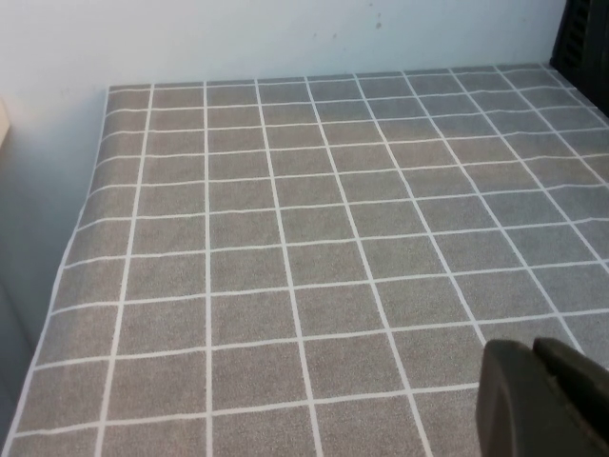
Input: Give the depth of the spot at pixel 446,293 relative to the camera. Tell me briefly.
Output: 338 millimetres, roughly.
Input: Give the depth of the spot at pixel 288,211 relative to the camera. Tell me briefly.
Output: 396 millimetres, roughly.
Input: Give the depth of the table near 286,239 relative to the camera. Tell me briefly.
Output: 373 millimetres, roughly.
Input: Give the depth of the spot at pixel 509,412 relative to the camera. Tell me briefly.
Output: 86 millimetres, roughly.
Input: Give the depth of the spot at pixel 449,407 relative to the camera. Tell me briefly.
Output: 281 millimetres, roughly.
